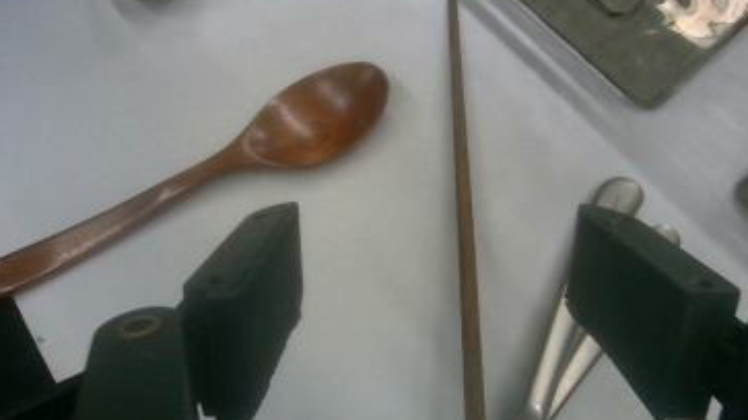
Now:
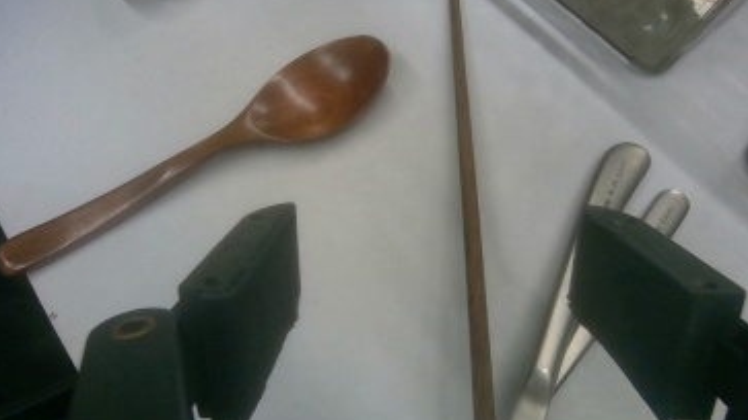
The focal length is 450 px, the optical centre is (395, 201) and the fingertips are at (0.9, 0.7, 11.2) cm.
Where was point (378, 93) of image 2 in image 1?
[376, 120]
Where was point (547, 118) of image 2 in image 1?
[543, 149]
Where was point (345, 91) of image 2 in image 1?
[342, 118]
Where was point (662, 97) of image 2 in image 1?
[656, 132]
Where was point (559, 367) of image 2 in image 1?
[553, 399]
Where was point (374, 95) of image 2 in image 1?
[372, 122]
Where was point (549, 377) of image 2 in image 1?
[541, 411]
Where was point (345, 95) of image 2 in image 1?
[342, 122]
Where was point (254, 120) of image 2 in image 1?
[251, 144]
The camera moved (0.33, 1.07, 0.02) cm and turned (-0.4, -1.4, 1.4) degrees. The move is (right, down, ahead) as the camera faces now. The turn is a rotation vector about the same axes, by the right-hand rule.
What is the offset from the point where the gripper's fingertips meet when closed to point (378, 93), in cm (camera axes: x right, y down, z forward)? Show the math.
Match in image 1: (376, 120)
Lens distortion: small
Without the rotation = (376, 120) rotated by (0.4, 1.4, -1.4) degrees = (385, 117)
Parallax in y = 117 − 93 = 24 px
Pixels from centre = 117 − 201 = -84 px
Depth = (focal length × move down − pixels from centre × move ahead) ÷ parallax = (450 × 1.07 − (-84) × 0.02) ÷ 24 = (481.5 − (-1.68)) ÷ 24 = 483.18 ÷ 24 = 20.1 cm
Right of the camera = (x − centre x) × depth ÷ focal length = (378 − 395) × 20.1 ÷ 450 = -0.8 cm
Down from the camera = (y − centre y) × depth ÷ focal length = (93 − 201) × 20.1 ÷ 450 = -4.8 cm
Offset = (right, down, depth) − fingertips = (-0.8, -4.8, 20.1) − (0.9, 0.7, 11.2) = (-1.7, -5.5, 8.9) cm
Would closing now pinch that exact spot? no
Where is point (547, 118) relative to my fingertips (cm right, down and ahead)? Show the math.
Match in image 1: (543, 149)
Lens distortion: small
Without the rotation = (543, 149) rotated by (0.4, 1.4, -1.4) degrees = (554, 142)
Parallax in y = 142 − 118 = 24 px
Pixels from centre = 142 − 201 = -59 px
Depth = (focal length × move down − pixels from centre × move ahead) ÷ parallax = (450 × 1.07 − (-59) × 0.02) ÷ 24 = (481.5 − (-1.18)) ÷ 24 = 482.68 ÷ 24 = 20.1 cm
Right of the camera = (x − centre x) × depth ÷ focal length = (547 − 395) × 20.1 ÷ 450 = 6.8 cm
Down from the camera = (y − centre y) × depth ÷ focal length = (118 − 201) × 20.1 ÷ 450 = -3.7 cm
Offset = (right, down, depth) − fingertips = (6.8, -3.7, 20.1) − (0.9, 0.7, 11.2) = (5.9, -4.4, 8.9) cm
Would closing now pinch that exact spot? no
